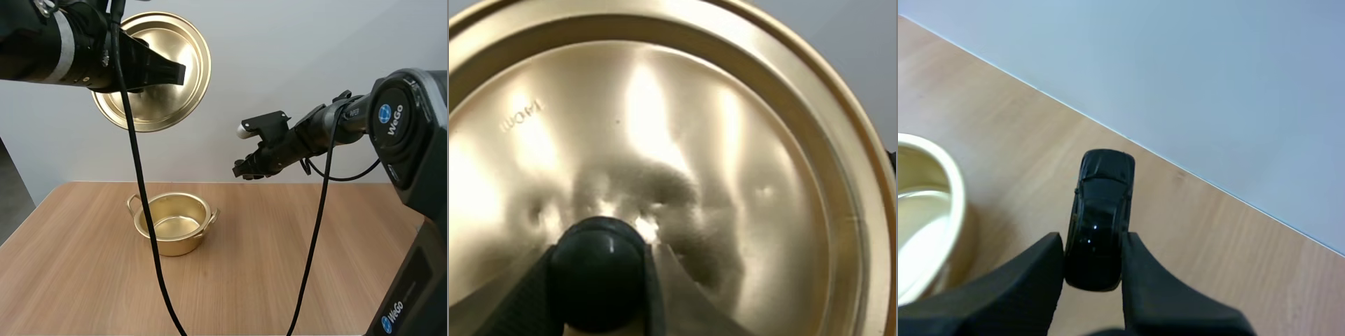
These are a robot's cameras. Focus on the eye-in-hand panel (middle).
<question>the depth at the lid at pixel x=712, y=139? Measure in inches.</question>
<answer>5.7in</answer>
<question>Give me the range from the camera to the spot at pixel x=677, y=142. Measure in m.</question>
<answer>0.145m</answer>
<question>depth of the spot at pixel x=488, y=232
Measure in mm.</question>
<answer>140mm</answer>
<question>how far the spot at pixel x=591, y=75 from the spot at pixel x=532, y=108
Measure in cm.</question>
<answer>2.2cm</answer>
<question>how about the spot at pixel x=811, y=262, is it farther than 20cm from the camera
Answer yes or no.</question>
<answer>no</answer>
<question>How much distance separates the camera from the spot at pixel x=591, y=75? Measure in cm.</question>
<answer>14.6cm</answer>
